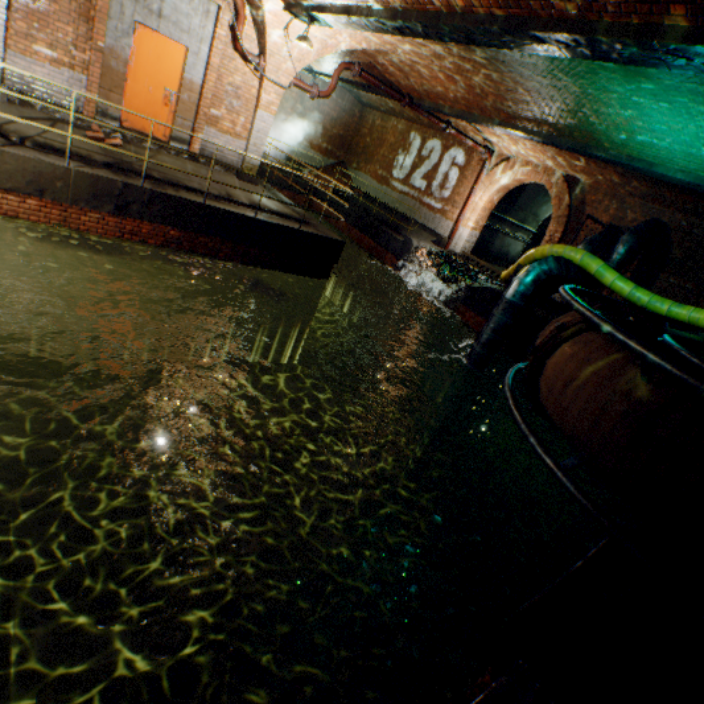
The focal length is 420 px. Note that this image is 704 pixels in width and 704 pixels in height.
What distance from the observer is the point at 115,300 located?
1002cm

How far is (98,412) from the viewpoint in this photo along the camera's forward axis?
995cm

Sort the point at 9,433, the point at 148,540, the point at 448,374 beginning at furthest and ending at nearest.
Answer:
the point at 448,374
the point at 9,433
the point at 148,540

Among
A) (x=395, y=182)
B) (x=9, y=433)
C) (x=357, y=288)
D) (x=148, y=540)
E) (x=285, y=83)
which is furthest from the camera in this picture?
(x=395, y=182)

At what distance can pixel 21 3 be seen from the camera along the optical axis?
8.40 m

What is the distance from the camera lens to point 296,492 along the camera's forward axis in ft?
34.8

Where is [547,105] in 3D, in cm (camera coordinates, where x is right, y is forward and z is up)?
(407, 855, 511)

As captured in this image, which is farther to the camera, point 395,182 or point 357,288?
point 395,182

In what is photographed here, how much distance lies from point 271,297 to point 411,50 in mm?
6939

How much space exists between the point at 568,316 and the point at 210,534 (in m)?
8.00

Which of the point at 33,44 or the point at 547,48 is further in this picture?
the point at 33,44

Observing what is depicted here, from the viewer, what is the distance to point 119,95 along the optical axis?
9.75 metres

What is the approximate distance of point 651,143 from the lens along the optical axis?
7459 millimetres

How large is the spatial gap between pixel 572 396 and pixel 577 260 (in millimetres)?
8710

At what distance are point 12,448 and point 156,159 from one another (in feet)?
23.0

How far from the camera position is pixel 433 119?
14.0 meters

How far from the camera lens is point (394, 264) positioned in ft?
57.1

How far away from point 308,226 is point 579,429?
34.1ft

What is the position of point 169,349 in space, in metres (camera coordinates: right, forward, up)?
(-4.73, 11.40, 0.06)

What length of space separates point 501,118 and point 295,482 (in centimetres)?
1064

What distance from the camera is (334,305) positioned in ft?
66.4

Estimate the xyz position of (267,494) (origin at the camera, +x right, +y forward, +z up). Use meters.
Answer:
(-1.94, 10.00, -3.34)

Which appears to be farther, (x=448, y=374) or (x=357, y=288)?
(x=357, y=288)
